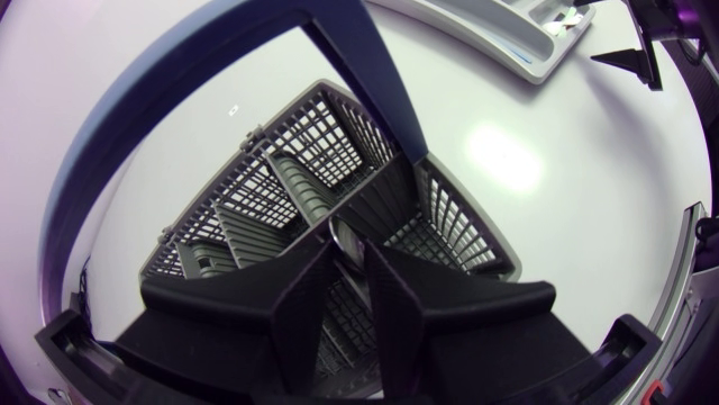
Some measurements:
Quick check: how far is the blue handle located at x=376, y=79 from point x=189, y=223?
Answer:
172 mm.
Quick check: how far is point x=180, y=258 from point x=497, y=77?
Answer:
346 mm.
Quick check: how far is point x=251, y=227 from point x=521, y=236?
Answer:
218 mm.
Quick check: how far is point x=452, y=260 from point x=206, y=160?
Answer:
353 mm.
